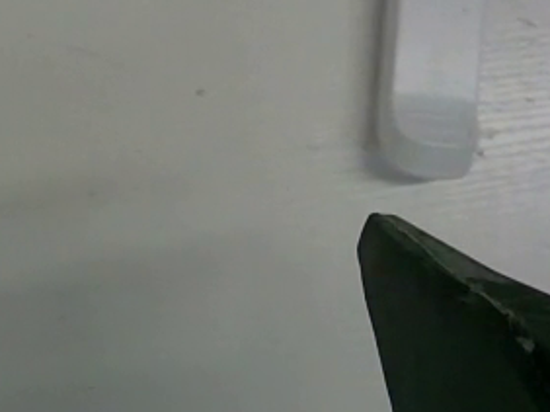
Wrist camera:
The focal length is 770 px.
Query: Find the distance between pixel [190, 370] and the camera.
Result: 11.1 inches
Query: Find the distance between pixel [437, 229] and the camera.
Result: 11.0 inches
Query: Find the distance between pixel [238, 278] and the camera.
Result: 11.0 inches
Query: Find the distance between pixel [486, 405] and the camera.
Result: 3.9 inches
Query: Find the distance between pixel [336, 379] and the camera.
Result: 11.1 inches
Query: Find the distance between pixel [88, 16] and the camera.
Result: 11.0 inches
